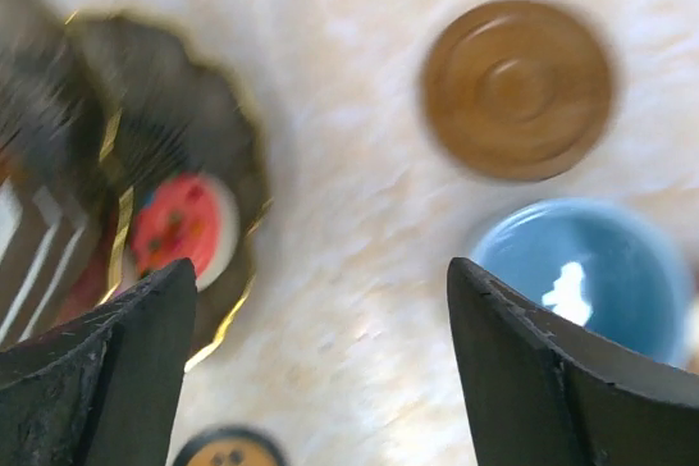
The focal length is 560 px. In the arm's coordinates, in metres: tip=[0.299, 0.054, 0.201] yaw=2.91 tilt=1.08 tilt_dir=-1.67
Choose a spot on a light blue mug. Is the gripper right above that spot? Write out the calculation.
Light blue mug: pixel (574, 251)
Going straight down, the gripper lands at: (404, 285)
Error right in the picture ≈ 0.088 m
Error up in the picture ≈ 0.015 m
Picture right, in the arm's axes = (cos(yaw), sin(yaw)) = (cos(2.91), sin(2.91)) = (-0.973, 0.230)
Picture up, in the arm's axes = (-sin(yaw), cos(yaw)) = (-0.230, -0.973)
Move = error right × picture right + error up × picture up = 0.088 × (-0.973, 0.230) + 0.015 × (-0.230, -0.973) = (-0.089, 0.006) m
Goal = tip + move = (0.299, 0.054) + (-0.089, 0.006) = (0.210, 0.060) m
Distance to move = √((-0.089)² + 0.006²) = 0.089 m
Lined up (within 0.02 m)? 0.089 ≥ 0.02, so no
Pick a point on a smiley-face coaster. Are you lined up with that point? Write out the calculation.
Smiley-face coaster: pixel (228, 464)
Going straight down, the gripper lands at: (404, 285)
Error right in the picture ≈ -0.110 m
Error up in the picture ≈ -0.107 m
Picture right, in the arm's axes = (cos(yaw), sin(yaw)) = (cos(2.91), sin(2.91)) = (-0.973, 0.230)
Picture up, in the arm's axes = (-sin(yaw), cos(yaw)) = (-0.230, -0.973)
Move = error right × picture right + error up × picture up = -0.110 × (-0.973, 0.230) + (-0.107) × (-0.230, -0.973) = (0.132, 0.079) m
Goal = tip + move = (0.299, 0.054) + (0.132, 0.079) = (0.431, 0.133) m
Distance to move = √(0.132² + 0.079²) = 0.154 m
Lined up (within 0.02 m)? 0.154 ≥ 0.02, so no
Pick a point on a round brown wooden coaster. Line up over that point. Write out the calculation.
Round brown wooden coaster: pixel (517, 78)
Going straight down, the gripper lands at: (404, 285)
Error right in the picture ≈ 0.070 m
Error up in the picture ≈ 0.118 m
Picture right, in the arm's axes = (cos(yaw), sin(yaw)) = (cos(2.91), sin(2.91)) = (-0.973, 0.230)
Picture up, in the arm's axes = (-sin(yaw), cos(yaw)) = (-0.230, -0.973)
Move = error right × picture right + error up × picture up = 0.070 × (-0.973, 0.230) + 0.118 × (-0.230, -0.973) = (-0.095, -0.099) m
Goal = tip + move = (0.299, 0.054) + (-0.095, -0.099) = (0.204, -0.045) m
Distance to move = √((-0.095)² + (-0.099)²) = 0.137 m
Lined up to begin with (within 0.02 m)? 0.137 ≥ 0.02, so no
